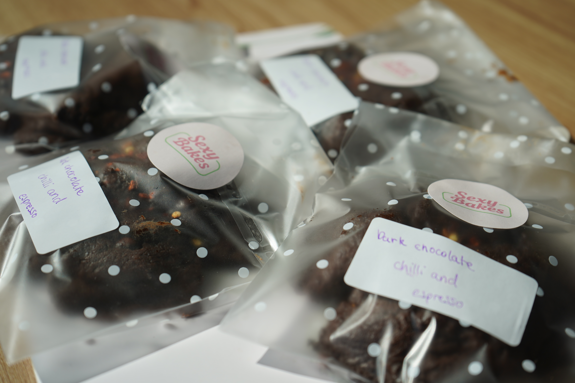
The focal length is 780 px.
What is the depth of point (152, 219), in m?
0.322
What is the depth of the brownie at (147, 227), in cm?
33.8
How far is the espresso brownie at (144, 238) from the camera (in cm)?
33.8
